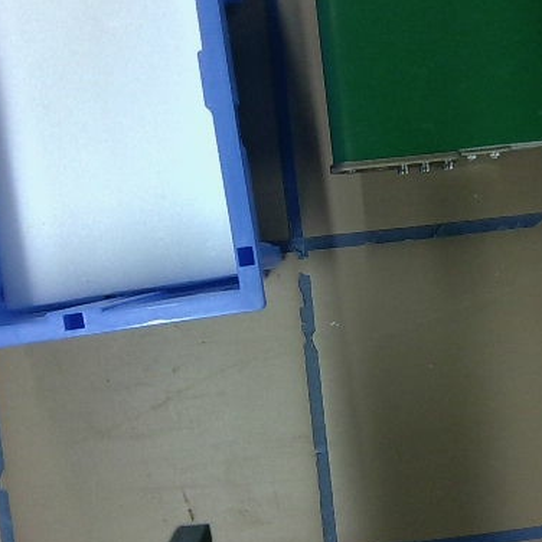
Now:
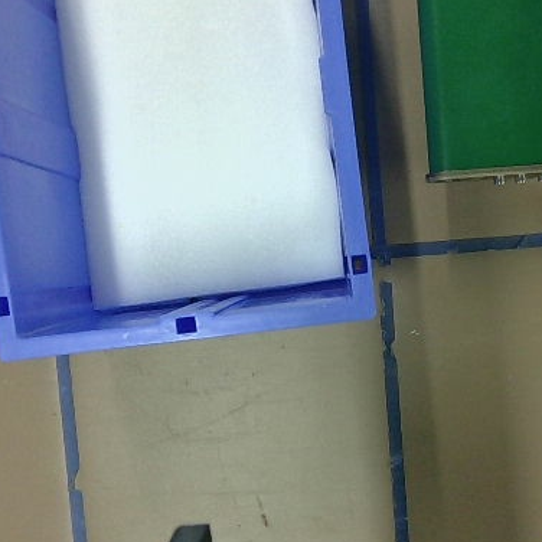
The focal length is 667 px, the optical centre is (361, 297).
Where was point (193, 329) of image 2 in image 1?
[81, 325]
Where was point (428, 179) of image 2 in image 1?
[332, 170]
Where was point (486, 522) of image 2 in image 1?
[412, 511]
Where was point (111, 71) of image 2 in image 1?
[17, 71]
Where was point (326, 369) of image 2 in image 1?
[247, 363]
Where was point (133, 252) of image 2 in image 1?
[43, 253]
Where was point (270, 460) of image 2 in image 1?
[194, 455]
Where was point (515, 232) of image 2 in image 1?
[431, 222]
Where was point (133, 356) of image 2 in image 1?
[54, 355]
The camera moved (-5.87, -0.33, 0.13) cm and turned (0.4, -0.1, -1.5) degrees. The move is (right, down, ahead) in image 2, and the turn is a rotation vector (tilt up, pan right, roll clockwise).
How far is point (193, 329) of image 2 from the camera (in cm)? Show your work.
Match in image 1: (81, 325)
Lens distortion: small
Corrected for the turn = (81, 325) rotated by (-0.4, 0.1, 1.5) degrees = (82, 322)
Parallax in x = 82 - 193 = -111 px
Pixels from centre = 82 - 361 = -279 px
Depth = (focal length · move right - pixels from centre · move ahead) / parallax = (667 · (-5.87) - (-279) · 0.13) / (-111) = (-3915.29 - (-36.27)) / (-111) = -3879.02 / (-111) = 34.9 cm
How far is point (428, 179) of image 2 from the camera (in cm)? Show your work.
Match in image 1: (332, 170)
Lens distortion: small
Corrected for the turn = (332, 170) rotated by (-0.4, 0.1, 1.5) degrees = (336, 174)
Parallax in x = 336 - 428 = -92 px
Pixels from centre = 336 - 361 = -25 px
Depth = (focal length · move right - pixels from centre · move ahead) / parallax = (667 · (-5.87) - (-25) · 0.13) / (-92) = (-3915.29 - (-3.25)) / (-92) = -3912.04 / (-92) = 42.5 cm
